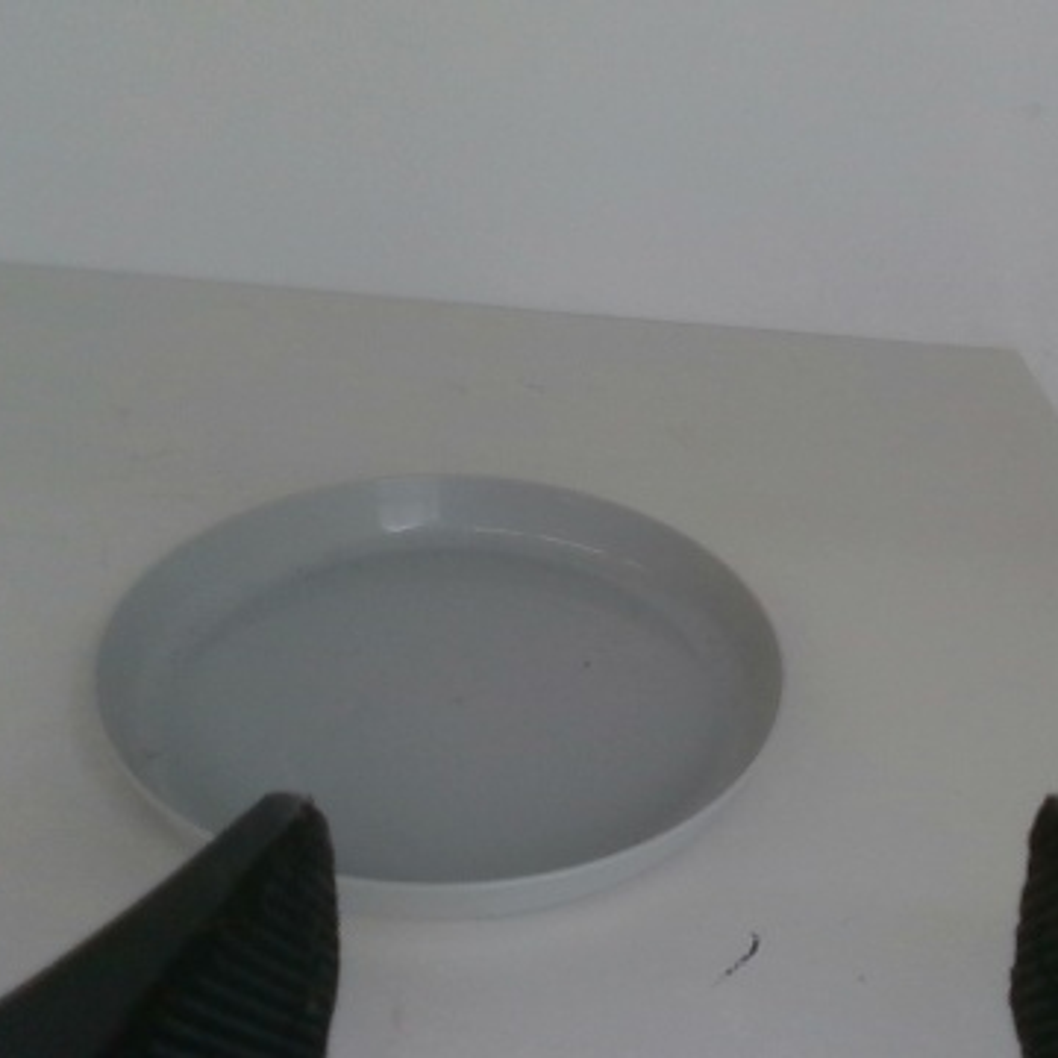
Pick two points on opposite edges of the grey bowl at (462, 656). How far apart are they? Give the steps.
Actual size ≈ 18.5 cm
Edge pixels: (101, 696), (777, 696)
Size in the image = 777 - 101 = 676 px
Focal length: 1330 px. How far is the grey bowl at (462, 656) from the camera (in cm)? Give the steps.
Depth = focal length · actual size / size in the image = 1330 · 18.5 / 676 = 36.4 cm
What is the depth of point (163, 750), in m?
0.352
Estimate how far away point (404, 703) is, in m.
0.382
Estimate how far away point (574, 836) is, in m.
0.342
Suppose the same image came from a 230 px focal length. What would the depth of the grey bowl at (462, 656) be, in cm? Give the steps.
Depth = focal length · actual size / size in the image = 230 · 18.5 / 676 = 6.3 cm
